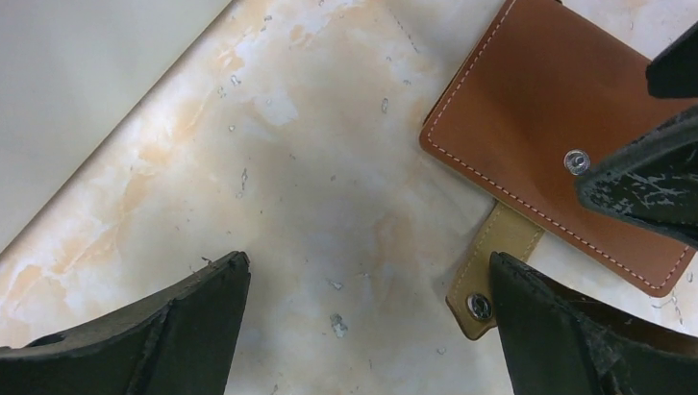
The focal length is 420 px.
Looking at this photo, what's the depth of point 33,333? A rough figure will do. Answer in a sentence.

The distance between the lens and point 33,333 is 15 cm.

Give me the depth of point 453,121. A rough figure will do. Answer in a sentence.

Point 453,121 sits 15 cm from the camera.

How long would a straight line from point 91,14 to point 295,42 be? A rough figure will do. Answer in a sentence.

Measured point to point, point 91,14 and point 295,42 are 7 cm apart.

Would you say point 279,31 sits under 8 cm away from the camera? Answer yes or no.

no

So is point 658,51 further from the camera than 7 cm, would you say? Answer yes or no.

yes

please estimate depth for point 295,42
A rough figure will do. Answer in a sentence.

In this image, the depth of point 295,42 is roughly 17 cm.

